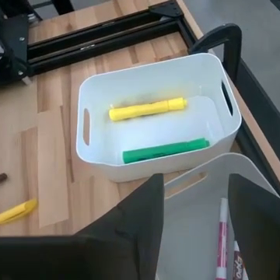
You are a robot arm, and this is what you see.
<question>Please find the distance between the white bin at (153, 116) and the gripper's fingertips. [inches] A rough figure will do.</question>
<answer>12 inches.</answer>
